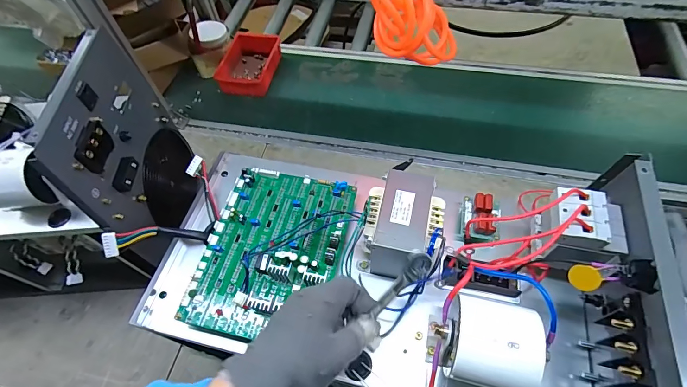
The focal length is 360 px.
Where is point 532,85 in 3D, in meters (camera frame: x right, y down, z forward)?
(0.489, -0.279, 0.928)

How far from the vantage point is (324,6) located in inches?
43.51

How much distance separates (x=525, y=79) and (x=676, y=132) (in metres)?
0.35

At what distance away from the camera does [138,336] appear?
25.12 inches

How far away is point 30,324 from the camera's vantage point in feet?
2.20

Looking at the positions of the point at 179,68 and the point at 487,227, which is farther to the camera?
the point at 179,68

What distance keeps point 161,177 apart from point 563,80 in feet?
3.21

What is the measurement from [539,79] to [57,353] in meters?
1.22

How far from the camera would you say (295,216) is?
454mm

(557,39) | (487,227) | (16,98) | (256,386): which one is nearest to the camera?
(256,386)

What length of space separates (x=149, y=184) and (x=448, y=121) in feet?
2.15

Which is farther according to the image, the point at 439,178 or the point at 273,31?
the point at 273,31

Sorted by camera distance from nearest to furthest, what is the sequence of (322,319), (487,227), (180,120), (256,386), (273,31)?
1. (256,386)
2. (322,319)
3. (487,227)
4. (180,120)
5. (273,31)

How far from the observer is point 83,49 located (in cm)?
45.8

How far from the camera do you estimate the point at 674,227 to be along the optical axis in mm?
706

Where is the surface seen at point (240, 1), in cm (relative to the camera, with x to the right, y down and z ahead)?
(-33.0, -61.3, 114.5)

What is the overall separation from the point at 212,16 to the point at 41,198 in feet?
2.39

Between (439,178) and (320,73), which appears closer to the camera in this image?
(439,178)

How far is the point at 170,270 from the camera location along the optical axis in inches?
17.47

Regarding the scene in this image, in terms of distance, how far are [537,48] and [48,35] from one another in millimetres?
1300

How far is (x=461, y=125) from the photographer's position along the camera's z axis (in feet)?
2.82

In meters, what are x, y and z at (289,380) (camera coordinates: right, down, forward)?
(-0.039, 0.132, 0.253)

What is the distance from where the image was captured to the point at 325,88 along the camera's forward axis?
0.94m
